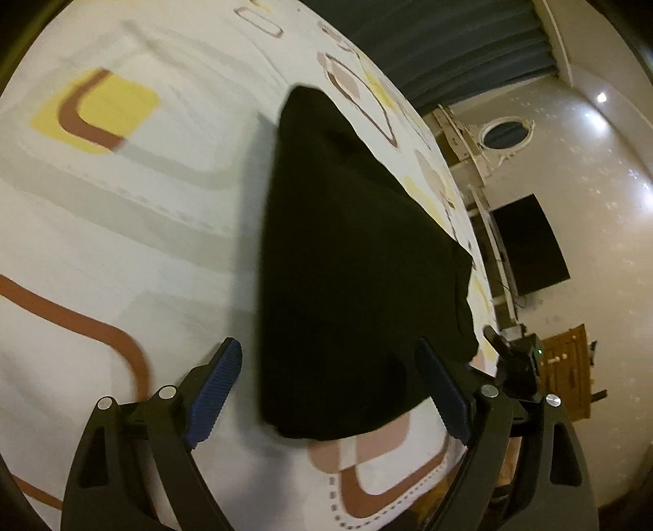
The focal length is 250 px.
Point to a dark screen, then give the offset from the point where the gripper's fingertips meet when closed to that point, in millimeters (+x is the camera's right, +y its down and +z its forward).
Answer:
(526, 244), offset (1586, -267, 1408)

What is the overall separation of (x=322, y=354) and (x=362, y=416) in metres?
0.045

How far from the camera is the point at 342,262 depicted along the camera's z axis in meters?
0.137

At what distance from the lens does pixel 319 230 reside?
0.446ft

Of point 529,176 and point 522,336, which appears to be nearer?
point 522,336

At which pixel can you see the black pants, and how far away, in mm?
(350,261), 140 mm

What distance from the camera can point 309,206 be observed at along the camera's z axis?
0.138 m

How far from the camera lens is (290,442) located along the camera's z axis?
0.115 metres

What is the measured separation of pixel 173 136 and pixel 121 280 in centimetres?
9.7

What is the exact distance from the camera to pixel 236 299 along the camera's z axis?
0.409 feet

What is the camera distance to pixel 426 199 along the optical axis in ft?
1.643

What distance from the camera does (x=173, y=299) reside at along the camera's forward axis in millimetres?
99

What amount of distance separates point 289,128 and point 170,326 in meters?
0.154

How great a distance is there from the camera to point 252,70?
199 mm

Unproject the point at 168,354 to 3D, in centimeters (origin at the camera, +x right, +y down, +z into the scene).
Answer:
(-7.0, 3.5, 8.9)

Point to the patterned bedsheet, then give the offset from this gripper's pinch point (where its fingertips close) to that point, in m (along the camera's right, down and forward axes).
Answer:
(122, 213), offset (-0.100, -0.064, -0.043)

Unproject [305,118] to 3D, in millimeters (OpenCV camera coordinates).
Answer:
(-18, -122, 169)

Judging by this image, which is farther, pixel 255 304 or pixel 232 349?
pixel 255 304

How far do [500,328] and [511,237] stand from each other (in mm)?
759

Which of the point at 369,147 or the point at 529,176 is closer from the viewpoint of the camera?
the point at 369,147
